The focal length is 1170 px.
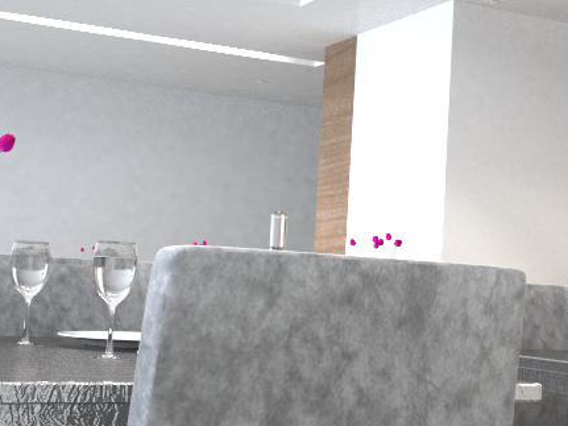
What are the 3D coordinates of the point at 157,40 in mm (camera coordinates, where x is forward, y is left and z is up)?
(8945, 933, 1293)

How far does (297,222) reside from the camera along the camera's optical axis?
11.5 metres

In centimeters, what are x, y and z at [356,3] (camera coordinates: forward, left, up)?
(725, -45, 130)

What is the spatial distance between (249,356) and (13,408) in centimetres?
26

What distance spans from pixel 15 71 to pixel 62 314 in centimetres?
880

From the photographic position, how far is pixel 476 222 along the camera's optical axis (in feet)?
22.9

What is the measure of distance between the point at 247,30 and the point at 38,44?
1.94 metres

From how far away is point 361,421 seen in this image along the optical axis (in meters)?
1.04

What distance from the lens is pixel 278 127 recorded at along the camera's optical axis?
37.5 feet

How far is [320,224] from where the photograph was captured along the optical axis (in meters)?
8.48

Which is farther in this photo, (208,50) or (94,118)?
(94,118)

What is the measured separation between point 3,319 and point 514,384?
43.2 inches

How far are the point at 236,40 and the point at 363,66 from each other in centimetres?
111

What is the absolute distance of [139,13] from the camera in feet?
26.3

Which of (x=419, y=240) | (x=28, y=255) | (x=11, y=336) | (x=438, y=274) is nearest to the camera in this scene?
(x=438, y=274)

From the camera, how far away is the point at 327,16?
7669mm

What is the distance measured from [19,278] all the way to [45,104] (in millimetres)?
9186

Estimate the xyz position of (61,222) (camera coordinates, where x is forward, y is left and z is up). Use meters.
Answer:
(10.59, 1.93, -0.08)

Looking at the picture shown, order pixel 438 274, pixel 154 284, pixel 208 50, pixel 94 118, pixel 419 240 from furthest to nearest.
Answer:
pixel 94 118 → pixel 208 50 → pixel 419 240 → pixel 438 274 → pixel 154 284

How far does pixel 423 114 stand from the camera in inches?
284

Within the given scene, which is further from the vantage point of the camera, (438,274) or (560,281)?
(560,281)

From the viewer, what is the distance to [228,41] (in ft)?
28.6

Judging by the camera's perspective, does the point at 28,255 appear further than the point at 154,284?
Yes
